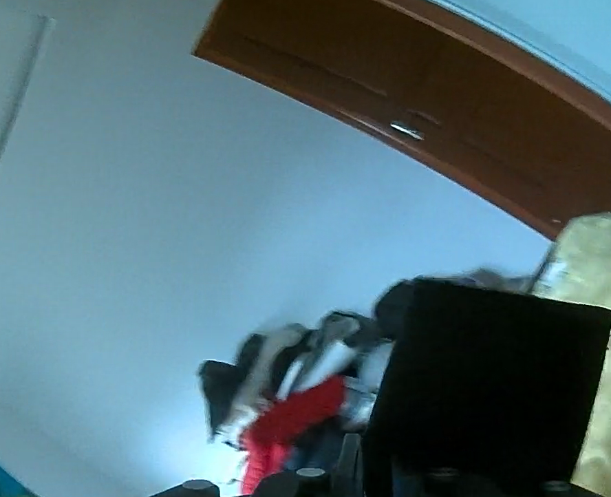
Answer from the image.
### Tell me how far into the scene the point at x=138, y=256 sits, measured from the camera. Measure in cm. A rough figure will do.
It's 268 centimetres away.

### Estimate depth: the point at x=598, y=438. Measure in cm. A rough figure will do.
That's 25 centimetres.

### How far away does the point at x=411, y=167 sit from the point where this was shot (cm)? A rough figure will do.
Somewhere near 230 centimetres.

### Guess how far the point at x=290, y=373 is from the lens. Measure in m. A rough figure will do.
2.14 metres from the camera.

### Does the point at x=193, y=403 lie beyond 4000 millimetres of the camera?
No

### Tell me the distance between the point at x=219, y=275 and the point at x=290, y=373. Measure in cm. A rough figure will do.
Best guess: 71 centimetres.

